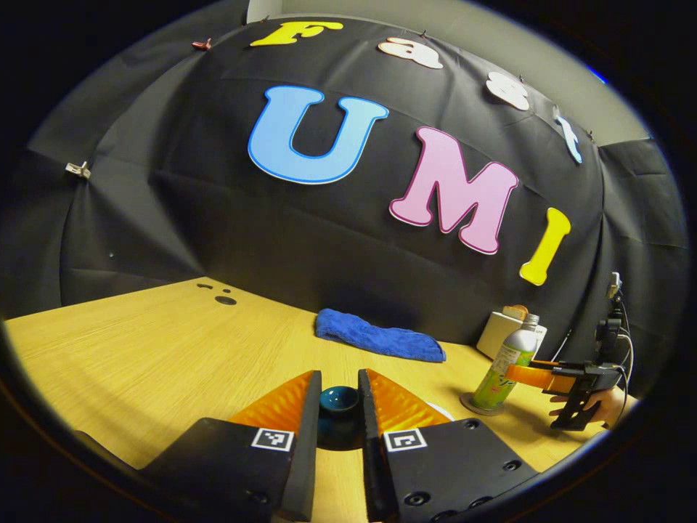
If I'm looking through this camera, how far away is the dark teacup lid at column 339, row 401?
About 10.5 cm from the camera.
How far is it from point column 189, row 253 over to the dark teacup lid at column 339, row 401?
73.7 cm
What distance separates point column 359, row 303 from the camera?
Looks like 69.2 cm.
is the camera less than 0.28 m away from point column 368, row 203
no
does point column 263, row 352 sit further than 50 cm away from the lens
no
